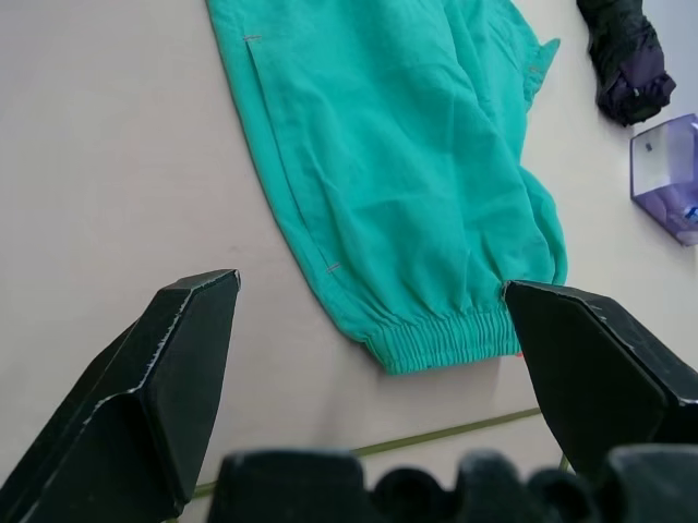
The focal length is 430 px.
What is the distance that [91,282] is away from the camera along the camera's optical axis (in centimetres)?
16.5

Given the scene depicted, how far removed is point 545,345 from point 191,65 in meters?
0.208

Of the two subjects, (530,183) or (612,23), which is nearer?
(530,183)

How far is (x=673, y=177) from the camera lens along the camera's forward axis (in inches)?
16.57

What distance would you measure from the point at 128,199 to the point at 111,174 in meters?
0.012

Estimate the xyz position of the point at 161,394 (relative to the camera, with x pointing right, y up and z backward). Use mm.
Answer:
(-26, -19, -60)

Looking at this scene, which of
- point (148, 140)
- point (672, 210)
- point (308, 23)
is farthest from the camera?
point (672, 210)

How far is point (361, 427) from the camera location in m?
0.212

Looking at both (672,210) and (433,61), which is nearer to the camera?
(433,61)

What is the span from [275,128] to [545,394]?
0.600 ft

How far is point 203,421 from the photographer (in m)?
0.076

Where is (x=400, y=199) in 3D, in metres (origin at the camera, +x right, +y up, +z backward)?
(0.029, 0.031, -0.225)

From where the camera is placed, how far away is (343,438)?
0.673 ft

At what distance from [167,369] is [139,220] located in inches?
5.42

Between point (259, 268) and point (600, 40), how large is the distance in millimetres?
483

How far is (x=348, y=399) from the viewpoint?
0.212m

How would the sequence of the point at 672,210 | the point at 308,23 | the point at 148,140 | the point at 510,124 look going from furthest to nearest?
the point at 672,210 > the point at 510,124 > the point at 308,23 > the point at 148,140

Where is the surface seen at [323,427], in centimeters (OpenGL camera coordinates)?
(-1.1, -7.9, -20.2)

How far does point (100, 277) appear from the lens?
0.167m

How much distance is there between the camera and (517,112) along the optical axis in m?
0.334

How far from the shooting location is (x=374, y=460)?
211mm

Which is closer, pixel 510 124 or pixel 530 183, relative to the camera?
pixel 530 183

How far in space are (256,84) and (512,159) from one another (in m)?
0.147
